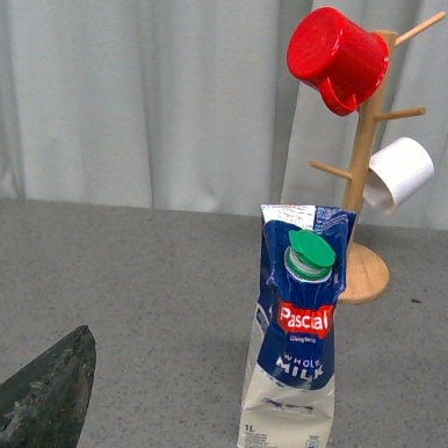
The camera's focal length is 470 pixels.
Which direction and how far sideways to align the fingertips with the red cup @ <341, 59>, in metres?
Close to 0.079 m right.
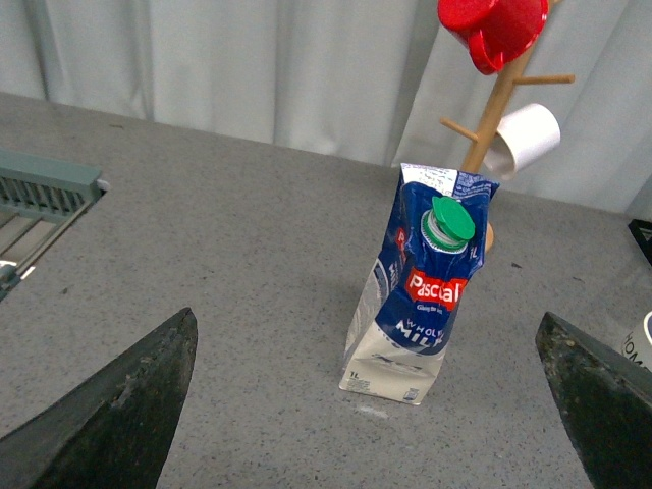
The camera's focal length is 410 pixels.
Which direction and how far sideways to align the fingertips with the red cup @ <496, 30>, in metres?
Close to 0.137 m right.
